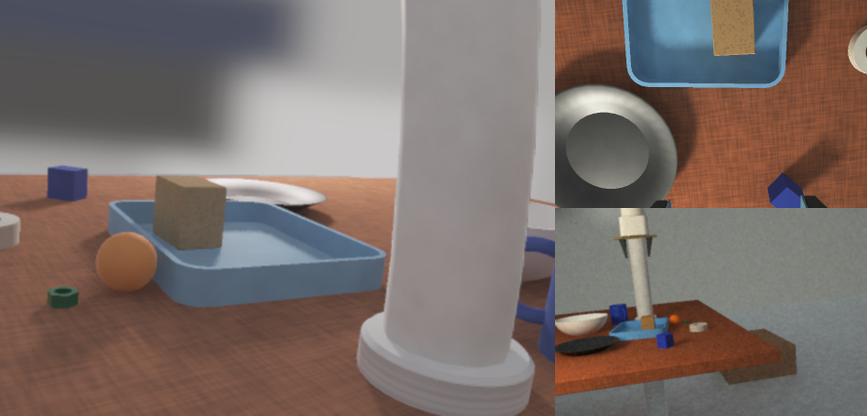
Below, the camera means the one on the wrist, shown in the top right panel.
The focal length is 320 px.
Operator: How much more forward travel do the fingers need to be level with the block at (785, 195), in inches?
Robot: 8.6 inches.
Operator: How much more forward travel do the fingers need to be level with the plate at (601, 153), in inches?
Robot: 9.9 inches.
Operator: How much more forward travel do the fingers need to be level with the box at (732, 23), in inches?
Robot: 7.5 inches.
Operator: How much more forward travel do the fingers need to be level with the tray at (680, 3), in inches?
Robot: 9.7 inches.
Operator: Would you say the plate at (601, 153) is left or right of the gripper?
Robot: Left.
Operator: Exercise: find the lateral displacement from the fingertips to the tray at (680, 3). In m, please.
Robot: Left by 0.059 metres.
